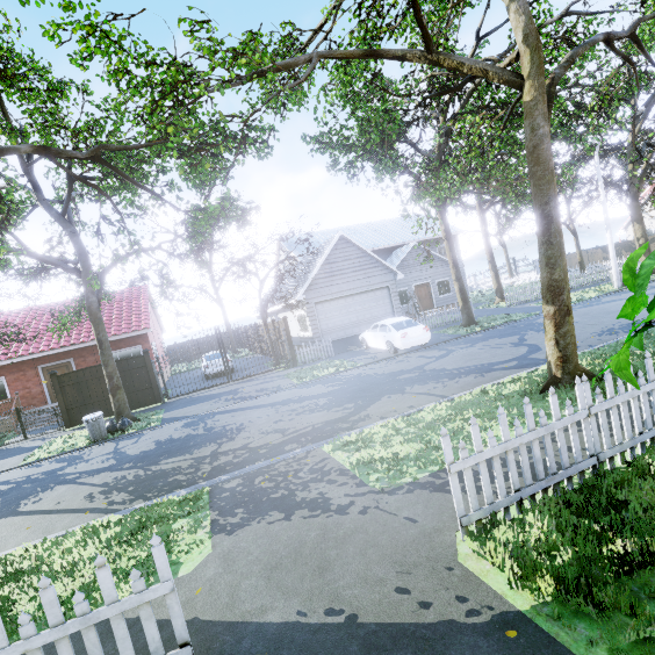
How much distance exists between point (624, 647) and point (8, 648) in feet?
14.0

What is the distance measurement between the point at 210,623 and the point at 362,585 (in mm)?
1506

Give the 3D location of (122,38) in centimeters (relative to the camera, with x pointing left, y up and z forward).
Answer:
(464, 650, 842)

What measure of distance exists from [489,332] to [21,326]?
85.8ft

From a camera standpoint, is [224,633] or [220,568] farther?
[220,568]

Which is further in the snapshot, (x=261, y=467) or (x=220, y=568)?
(x=261, y=467)

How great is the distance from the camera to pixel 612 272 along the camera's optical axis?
21.8 meters

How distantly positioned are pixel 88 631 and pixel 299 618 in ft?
5.59

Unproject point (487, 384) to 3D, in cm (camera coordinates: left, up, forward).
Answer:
(-393, -144, 932)

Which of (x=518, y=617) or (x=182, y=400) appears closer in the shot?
(x=518, y=617)

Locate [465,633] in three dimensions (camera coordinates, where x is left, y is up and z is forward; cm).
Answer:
(-104, -233, 279)

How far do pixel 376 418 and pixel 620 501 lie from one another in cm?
522

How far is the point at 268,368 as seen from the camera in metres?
20.2

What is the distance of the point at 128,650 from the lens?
278 centimetres

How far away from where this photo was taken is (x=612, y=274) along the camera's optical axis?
22103 mm

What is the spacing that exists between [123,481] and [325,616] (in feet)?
22.4

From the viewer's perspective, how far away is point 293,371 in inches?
706

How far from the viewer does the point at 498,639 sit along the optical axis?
2.69m

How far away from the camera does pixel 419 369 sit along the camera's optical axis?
12687 millimetres

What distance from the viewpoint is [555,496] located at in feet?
14.0

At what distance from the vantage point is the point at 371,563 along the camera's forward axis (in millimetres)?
3806

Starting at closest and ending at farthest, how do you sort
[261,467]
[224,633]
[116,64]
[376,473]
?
[224,633] → [376,473] → [261,467] → [116,64]

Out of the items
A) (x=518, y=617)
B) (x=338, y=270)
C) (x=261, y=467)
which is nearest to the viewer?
(x=518, y=617)
